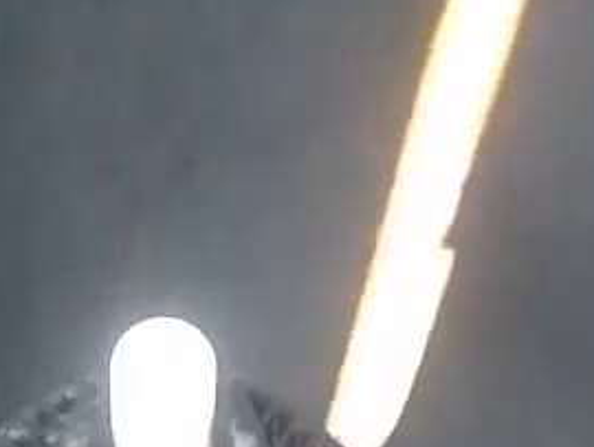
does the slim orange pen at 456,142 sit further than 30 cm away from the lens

No

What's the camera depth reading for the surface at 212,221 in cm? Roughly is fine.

Around 21 cm

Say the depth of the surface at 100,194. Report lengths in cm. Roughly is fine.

Around 20 cm

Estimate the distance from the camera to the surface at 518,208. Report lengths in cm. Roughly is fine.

Around 21 cm

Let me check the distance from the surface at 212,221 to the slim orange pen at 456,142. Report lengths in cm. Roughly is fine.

Around 5 cm

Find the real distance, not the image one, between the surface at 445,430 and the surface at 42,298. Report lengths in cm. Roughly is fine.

Around 9 cm

